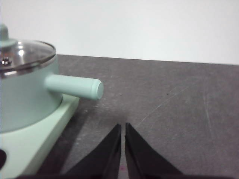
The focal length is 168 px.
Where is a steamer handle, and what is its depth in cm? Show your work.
Position in the image: (74, 86)
Edge pixels: (44, 82), (103, 90)
Size in pixels = sqrt((103 - 44)**2 + (90 - 82)**2) = 60 px
Actual size ~ 8.9 cm
Distance from the camera = focal length * actual size / size in pixels = 168 * 8.9 / 60 = 24.9 cm
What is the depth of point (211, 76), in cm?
58.8
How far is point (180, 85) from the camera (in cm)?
51.4
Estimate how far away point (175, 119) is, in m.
0.368
